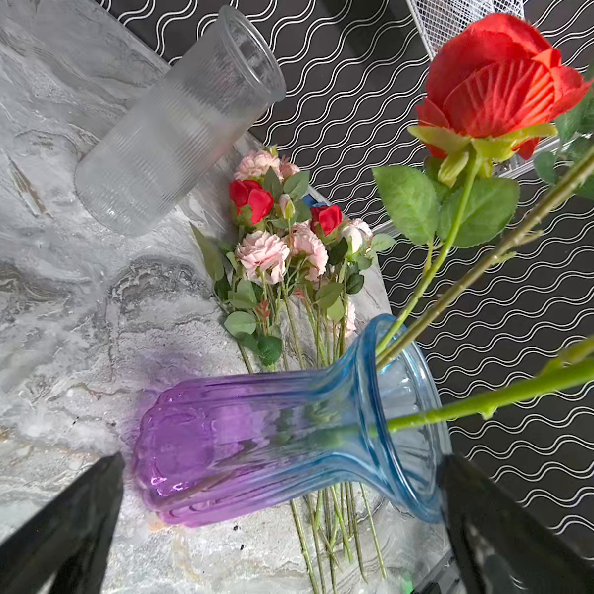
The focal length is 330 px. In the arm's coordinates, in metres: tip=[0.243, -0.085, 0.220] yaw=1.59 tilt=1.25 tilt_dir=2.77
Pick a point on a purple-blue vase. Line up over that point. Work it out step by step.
Purple-blue vase: pixel (244, 442)
Where the gripper would land: (21, 505)
Gap right in the image ≈ 0.081 m
Gap up in the image ≈ 0.030 m
Image right, in the arm's axes = (cos(yaw), sin(yaw)) = (cos(1.59), sin(1.59)) = (-0.019, 1.000)
Image up, in the arm's axes = (-sin(yaw), cos(yaw)) = (-1.000, -0.019)
Move = gap right × image right + gap up × image up = 0.081 × (-0.019, 1.000) + 0.030 × (-1.000, -0.019) = (-0.032, 0.080) m
Goal = tip + move = (0.243, -0.085) + (-0.032, 0.080) = (0.211, -0.005) m
Distance to move = √((-0.032)² + 0.080²) = 0.086 m
Lined up before moving (within 0.02 m)? 0.086 ≥ 0.02, so no
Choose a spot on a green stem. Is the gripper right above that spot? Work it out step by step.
Green stem: pixel (448, 240)
Where the gripper would land: (21, 505)
Gap right in the image ≈ 0.085 m
Gap up in the image ≈ 0.107 m
Image right, in the arm's axes = (cos(yaw), sin(yaw)) = (cos(1.59), sin(1.59)) = (-0.019, 1.000)
Image up, in the arm's axes = (-sin(yaw), cos(yaw)) = (-1.000, -0.019)
Move = gap right × image right + gap up × image up = 0.085 × (-0.019, 1.000) + 0.107 × (-1.000, -0.019) = (-0.109, 0.083) m
Goal = tip + move = (0.243, -0.085) + (-0.109, 0.083) = (0.134, -0.002) m
Distance to move = √((-0.109)² + 0.083²) = 0.137 m
Lined up (within 0.02 m)? 0.137 ≥ 0.02, so no
